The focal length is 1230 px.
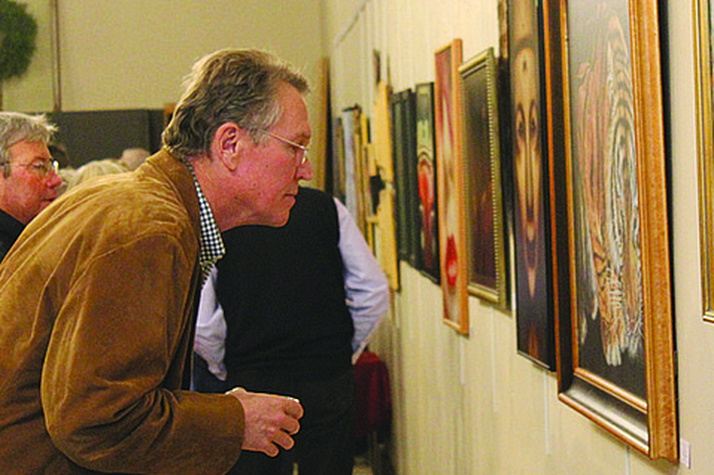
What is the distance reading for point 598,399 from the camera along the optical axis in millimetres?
2944

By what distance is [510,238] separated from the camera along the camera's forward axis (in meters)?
4.00

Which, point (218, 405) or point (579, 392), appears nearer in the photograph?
point (218, 405)

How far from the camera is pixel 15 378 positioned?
2372 millimetres

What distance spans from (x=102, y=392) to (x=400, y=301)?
17.0 ft

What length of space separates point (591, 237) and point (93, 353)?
4.10 feet

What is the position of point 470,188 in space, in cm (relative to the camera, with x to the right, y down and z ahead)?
(42, -18, 452)

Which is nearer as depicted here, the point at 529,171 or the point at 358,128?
the point at 529,171

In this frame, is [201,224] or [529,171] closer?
[201,224]

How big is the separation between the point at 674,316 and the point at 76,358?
3.87 feet

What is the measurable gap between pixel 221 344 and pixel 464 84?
1.57m

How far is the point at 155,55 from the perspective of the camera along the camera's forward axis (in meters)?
15.0

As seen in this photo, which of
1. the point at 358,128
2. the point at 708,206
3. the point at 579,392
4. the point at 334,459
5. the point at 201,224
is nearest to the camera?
the point at 708,206

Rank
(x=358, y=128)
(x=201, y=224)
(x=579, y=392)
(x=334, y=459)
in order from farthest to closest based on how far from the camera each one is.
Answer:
(x=358, y=128) → (x=334, y=459) → (x=579, y=392) → (x=201, y=224)

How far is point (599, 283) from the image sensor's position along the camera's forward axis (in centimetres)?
288

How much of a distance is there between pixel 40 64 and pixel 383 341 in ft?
26.3

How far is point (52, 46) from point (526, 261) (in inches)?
485

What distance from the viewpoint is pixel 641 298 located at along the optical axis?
2.55 m

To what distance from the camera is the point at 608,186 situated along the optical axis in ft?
8.96

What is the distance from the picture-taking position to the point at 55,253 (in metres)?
2.35

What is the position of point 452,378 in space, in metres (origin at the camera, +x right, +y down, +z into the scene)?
(0.42, 0.62, 5.44)

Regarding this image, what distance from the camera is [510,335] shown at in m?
4.05

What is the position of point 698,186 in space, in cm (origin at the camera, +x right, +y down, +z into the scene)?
(62, -9, 220)
